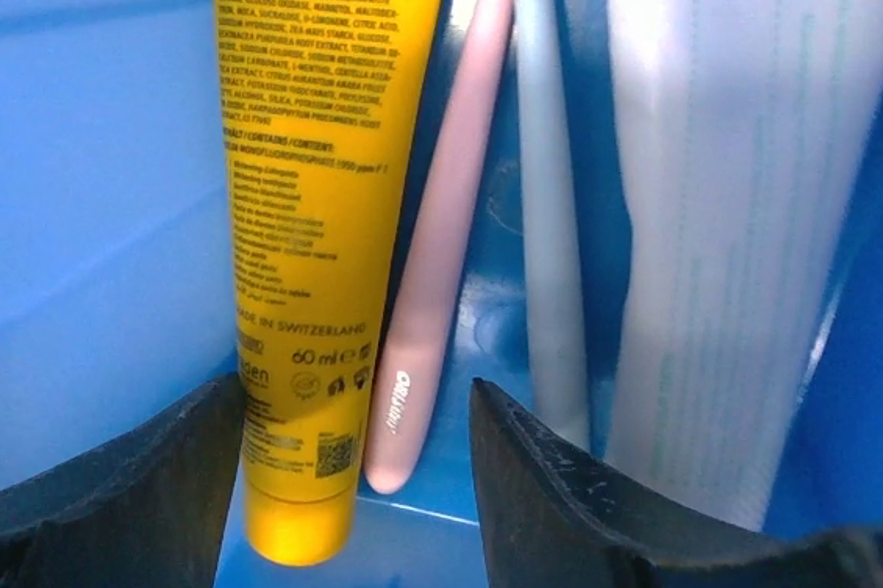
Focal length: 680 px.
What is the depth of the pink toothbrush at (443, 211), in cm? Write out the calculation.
Physical size ~ 1.1 cm
Edges: (421, 207), (471, 218)
Apparent size = sqrt((471 - 421)**2 + (218 - 207)**2) = 51 px
Distance = focal length * physical size / apparent size = 680 * 1.1 / 51 = 14.7 cm
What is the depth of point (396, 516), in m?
0.185
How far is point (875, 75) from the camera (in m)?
0.099
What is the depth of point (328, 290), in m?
0.135
